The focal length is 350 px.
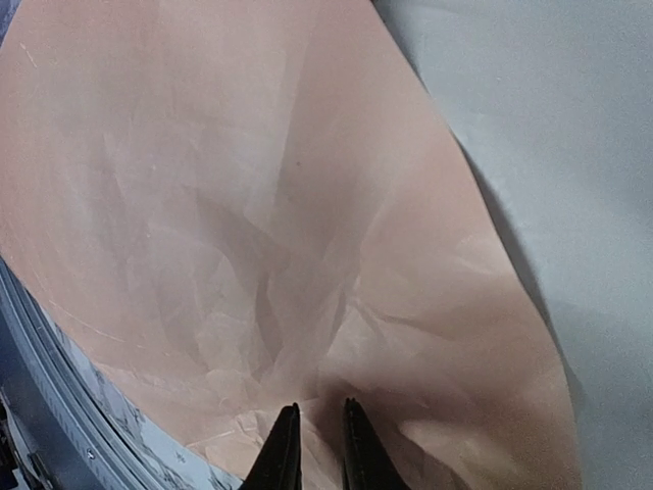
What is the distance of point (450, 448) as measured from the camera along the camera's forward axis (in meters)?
0.081

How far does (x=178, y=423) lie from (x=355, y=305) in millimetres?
87

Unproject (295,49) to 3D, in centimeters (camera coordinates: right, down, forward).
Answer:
(-0.6, -5.1, 8.4)

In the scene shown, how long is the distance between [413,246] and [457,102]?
0.037 metres

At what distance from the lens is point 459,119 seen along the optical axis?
0.250ft

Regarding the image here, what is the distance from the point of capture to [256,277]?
9.9 centimetres

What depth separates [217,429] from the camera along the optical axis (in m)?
0.116

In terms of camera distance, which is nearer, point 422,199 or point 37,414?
point 422,199

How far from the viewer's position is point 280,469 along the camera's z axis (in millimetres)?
62

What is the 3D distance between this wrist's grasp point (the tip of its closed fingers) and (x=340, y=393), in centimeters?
1.0

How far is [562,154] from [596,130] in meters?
0.011

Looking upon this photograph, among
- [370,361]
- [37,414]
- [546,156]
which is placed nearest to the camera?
[546,156]

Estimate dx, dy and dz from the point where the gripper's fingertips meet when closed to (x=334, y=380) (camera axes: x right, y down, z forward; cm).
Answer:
(0.3, -1.2, 0.2)

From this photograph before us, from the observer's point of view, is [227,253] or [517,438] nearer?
[517,438]

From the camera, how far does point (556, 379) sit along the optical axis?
0.067m

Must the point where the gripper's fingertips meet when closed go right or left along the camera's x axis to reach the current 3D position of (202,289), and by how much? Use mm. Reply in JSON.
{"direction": "left", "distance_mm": 37}

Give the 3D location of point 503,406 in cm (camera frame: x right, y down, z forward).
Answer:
(4.7, 4.1, 7.4)

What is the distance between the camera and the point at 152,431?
151 millimetres

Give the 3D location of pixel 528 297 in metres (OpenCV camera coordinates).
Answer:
(0.048, 0.013, 0.070)

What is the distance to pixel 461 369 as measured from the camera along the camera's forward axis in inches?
3.09

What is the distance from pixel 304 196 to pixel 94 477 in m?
0.327

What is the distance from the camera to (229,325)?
10.3cm

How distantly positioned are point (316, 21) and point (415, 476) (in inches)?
5.20

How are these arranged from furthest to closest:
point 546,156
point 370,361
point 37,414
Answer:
point 37,414, point 370,361, point 546,156

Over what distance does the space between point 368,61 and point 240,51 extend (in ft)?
0.127

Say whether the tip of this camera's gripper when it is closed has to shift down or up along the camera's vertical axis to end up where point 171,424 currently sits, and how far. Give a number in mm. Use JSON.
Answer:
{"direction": "down", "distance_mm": 19}
